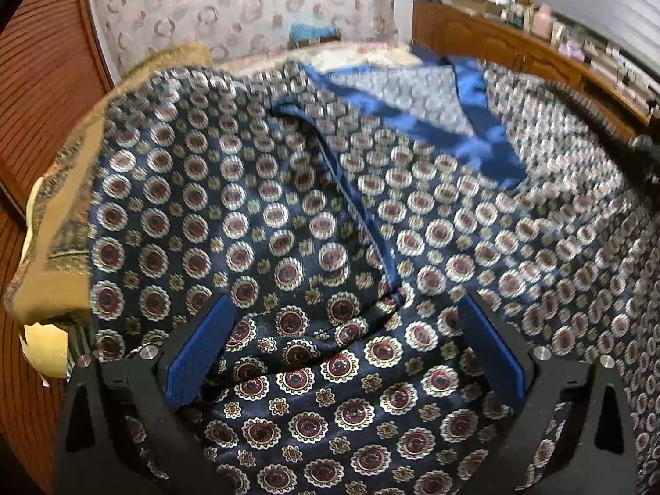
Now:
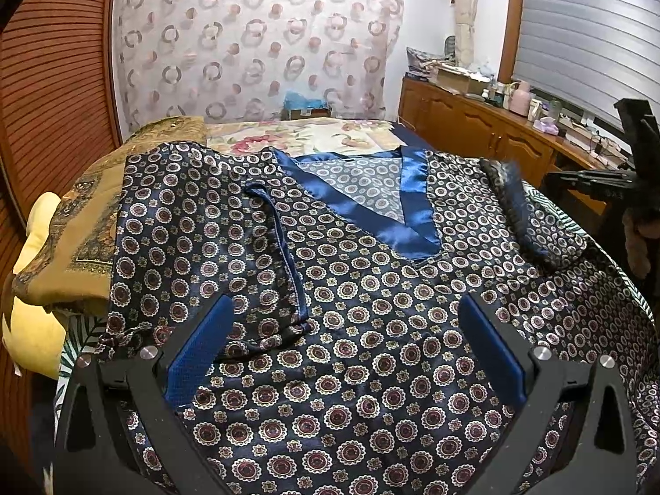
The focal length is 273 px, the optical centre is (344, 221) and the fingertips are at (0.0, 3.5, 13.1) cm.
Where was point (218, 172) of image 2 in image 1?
[232, 94]
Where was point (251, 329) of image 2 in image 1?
[315, 315]
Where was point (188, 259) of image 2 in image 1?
[203, 217]
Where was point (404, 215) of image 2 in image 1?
[477, 131]
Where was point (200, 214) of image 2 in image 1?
[214, 150]
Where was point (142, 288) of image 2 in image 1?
[139, 280]
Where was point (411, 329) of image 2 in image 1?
[527, 284]
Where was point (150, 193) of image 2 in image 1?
[139, 136]
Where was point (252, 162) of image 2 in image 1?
[273, 79]
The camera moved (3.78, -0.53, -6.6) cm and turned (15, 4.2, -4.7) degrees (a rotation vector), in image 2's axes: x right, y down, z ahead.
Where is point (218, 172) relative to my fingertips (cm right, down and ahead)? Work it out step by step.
Match in image 1: (232, 94)
Lens distortion: too large to triangulate
Estimated depth ≈ 26.6 cm
Right of the camera ≈ -13.4 cm
Down from the camera ≈ -5.3 cm
Offset = (right, down, depth) − fingertips = (-13.4, -5.3, 26.6) − (0.0, 3.5, 13.1) = (-13.4, -8.8, 13.5) cm
Between the fingers? no
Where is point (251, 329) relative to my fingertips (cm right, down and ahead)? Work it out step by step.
Match in image 1: (315, 315)
Lens distortion: too large to triangulate
Estimated depth ≈ 16.4 cm
Right of the camera ≈ -6.2 cm
Down from the camera ≈ 7.2 cm
Offset = (right, down, depth) − fingertips = (-6.2, 7.2, 16.4) − (0.0, 3.5, 13.1) = (-6.2, 3.7, 3.3) cm
Between the fingers? no
